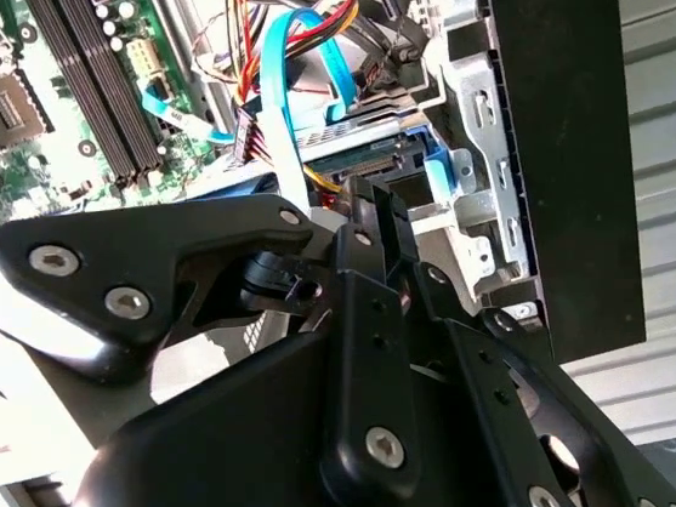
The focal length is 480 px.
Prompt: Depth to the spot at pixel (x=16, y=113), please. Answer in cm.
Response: The spot at pixel (x=16, y=113) sits about 31.2 centimetres away.

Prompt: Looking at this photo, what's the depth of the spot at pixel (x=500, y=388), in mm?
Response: Somewhere near 89 millimetres.

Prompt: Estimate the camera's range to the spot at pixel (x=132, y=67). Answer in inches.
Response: Somewhere near 11.6 inches.

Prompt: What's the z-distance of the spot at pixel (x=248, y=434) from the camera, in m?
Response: 0.065 metres.

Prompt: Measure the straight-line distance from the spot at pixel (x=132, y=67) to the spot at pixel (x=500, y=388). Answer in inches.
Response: They're about 11.6 inches apart.

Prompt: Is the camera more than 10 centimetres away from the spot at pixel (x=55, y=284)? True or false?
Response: False

